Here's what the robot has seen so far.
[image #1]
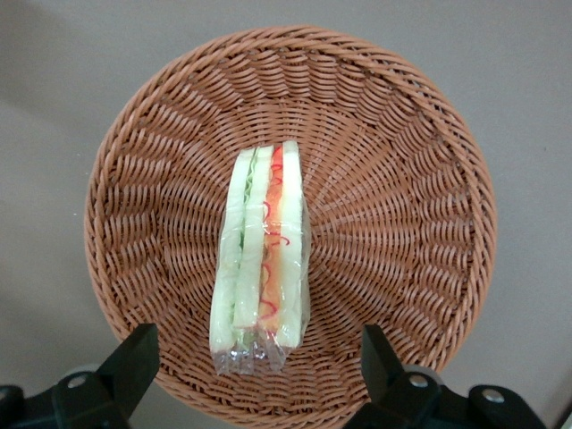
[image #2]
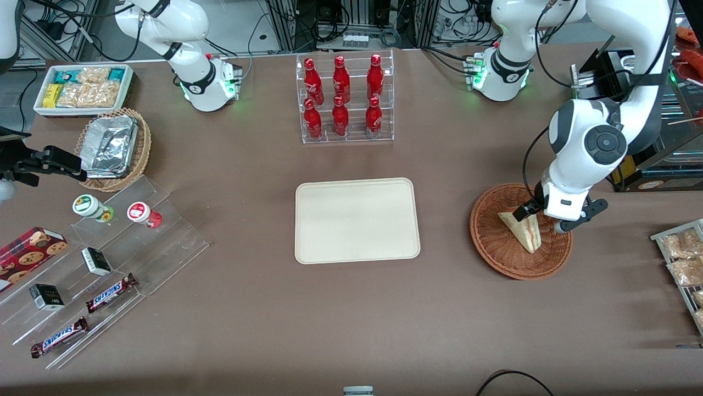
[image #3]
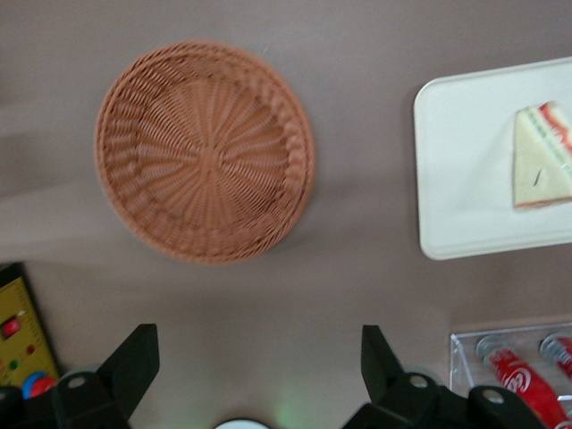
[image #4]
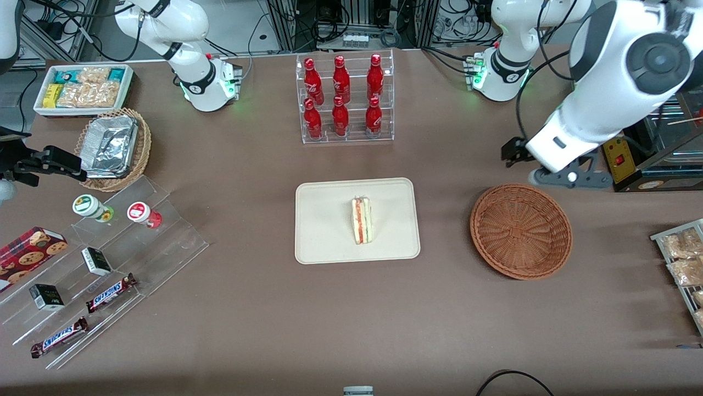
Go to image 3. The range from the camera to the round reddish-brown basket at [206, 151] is 49.4 centimeters.
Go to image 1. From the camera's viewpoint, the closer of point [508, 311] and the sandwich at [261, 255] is the sandwich at [261, 255].
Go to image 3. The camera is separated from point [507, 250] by 54.3 centimeters.
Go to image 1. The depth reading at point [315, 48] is 22.5 centimeters.
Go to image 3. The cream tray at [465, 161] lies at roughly 50.3 centimeters from the camera.
